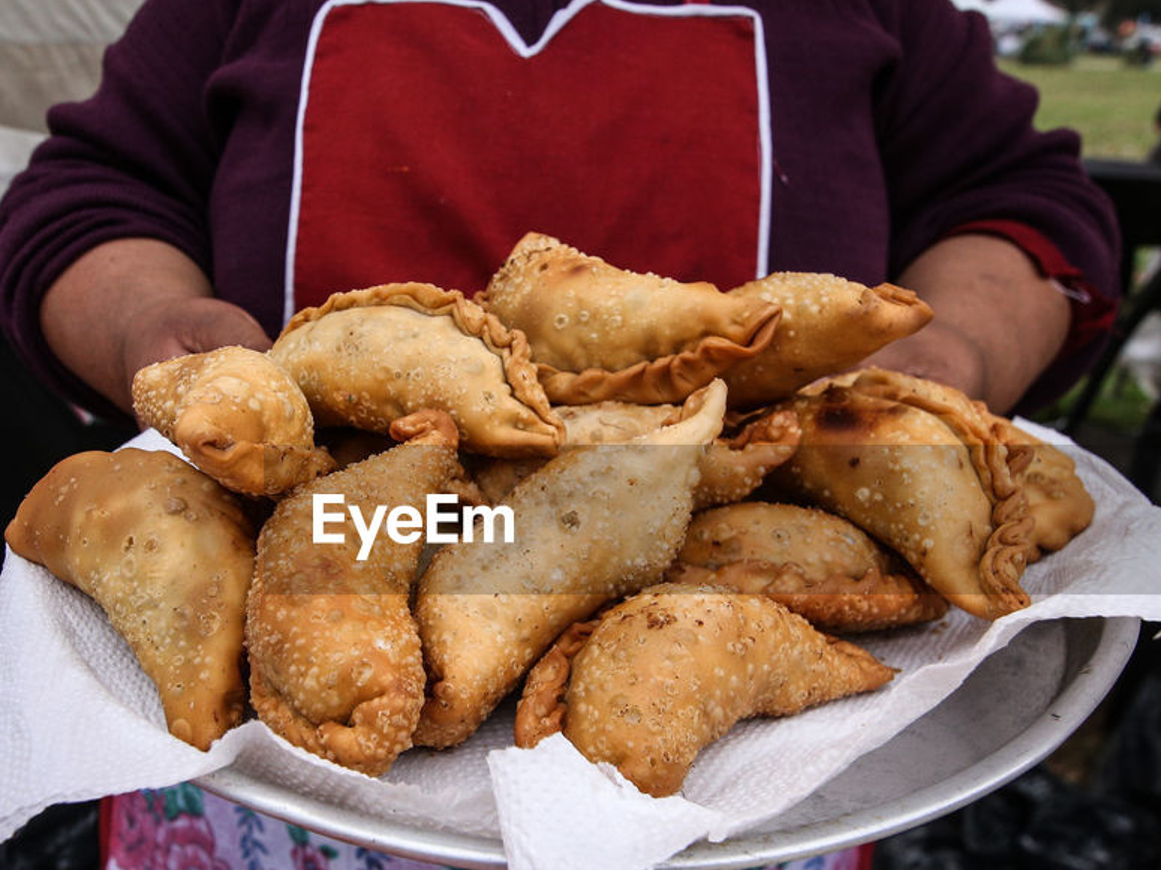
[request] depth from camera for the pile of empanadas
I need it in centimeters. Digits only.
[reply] 48.6
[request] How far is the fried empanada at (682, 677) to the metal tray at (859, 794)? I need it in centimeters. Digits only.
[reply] 7.7
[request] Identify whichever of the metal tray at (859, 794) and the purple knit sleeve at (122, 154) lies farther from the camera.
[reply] purple knit sleeve
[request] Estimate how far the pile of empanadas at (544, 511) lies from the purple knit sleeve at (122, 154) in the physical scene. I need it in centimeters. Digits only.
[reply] 39.0
